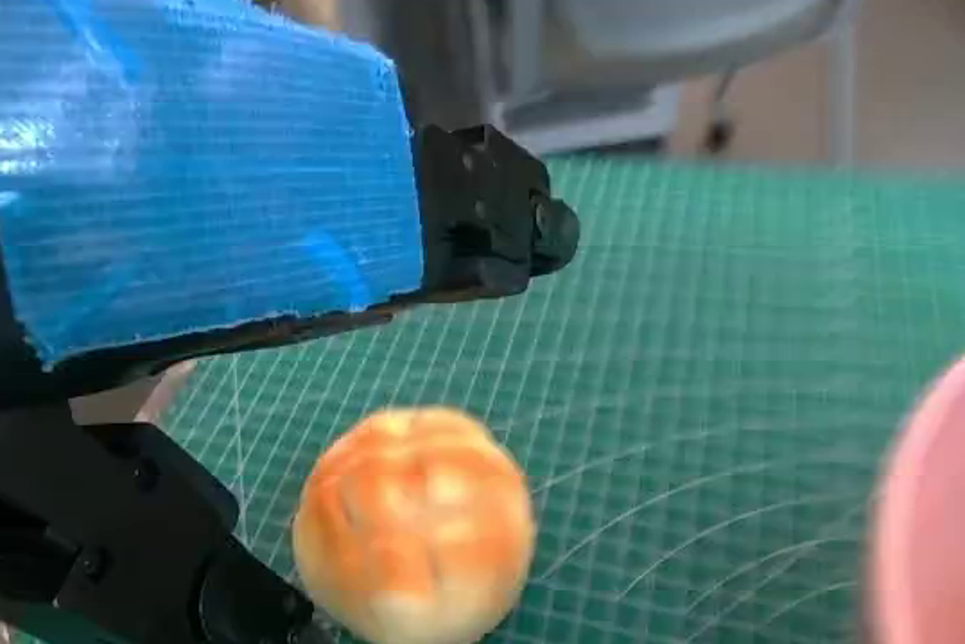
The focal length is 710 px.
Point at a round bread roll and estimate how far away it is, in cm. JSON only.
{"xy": [411, 530], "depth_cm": 19.3}
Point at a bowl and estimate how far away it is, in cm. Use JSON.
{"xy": [937, 596], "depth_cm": 15.0}
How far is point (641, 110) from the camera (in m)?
1.480
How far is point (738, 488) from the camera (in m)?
0.227
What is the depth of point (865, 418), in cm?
23.4
